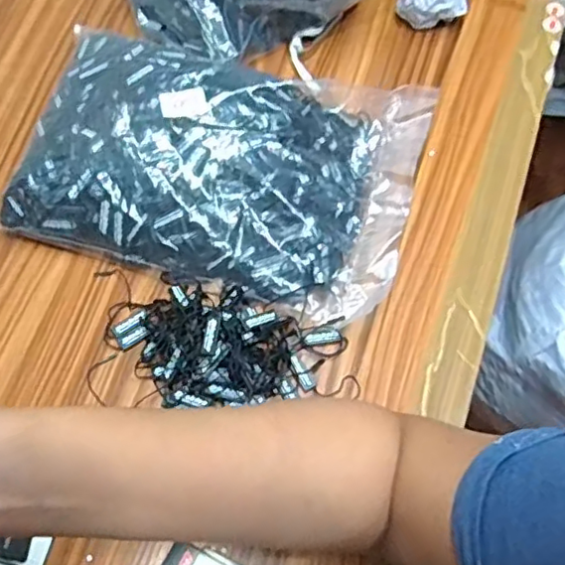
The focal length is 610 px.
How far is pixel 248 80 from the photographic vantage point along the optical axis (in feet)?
1.504

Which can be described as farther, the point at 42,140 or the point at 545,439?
the point at 42,140

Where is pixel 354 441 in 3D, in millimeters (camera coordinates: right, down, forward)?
(34, 77, 291)

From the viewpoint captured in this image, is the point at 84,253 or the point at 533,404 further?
the point at 533,404

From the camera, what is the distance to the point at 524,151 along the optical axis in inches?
19.68

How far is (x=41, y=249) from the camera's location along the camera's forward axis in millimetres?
444

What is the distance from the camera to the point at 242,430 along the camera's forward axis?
26.7 cm

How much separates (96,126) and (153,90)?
0.046m

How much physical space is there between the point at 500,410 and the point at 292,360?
76.1cm

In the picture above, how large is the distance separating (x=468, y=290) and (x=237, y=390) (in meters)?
0.181

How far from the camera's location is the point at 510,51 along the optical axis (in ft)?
1.780

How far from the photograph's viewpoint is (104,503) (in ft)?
0.740

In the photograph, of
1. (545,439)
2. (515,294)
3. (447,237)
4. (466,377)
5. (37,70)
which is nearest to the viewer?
(545,439)

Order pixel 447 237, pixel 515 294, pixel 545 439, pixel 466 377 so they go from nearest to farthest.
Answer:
pixel 545 439, pixel 466 377, pixel 447 237, pixel 515 294

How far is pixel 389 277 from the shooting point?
43.2cm

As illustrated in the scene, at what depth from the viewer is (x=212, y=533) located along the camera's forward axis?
0.265m

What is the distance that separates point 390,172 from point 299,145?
70mm

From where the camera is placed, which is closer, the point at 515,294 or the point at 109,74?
the point at 109,74

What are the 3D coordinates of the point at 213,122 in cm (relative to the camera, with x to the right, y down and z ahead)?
(-4.9, -10.7, 43.0)

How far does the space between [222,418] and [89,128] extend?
0.830 ft

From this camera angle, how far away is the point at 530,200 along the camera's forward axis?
1.660 metres

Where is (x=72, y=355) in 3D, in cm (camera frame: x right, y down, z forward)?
(-14.6, 5.2, 41.1)

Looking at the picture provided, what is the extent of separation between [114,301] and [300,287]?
0.432ft
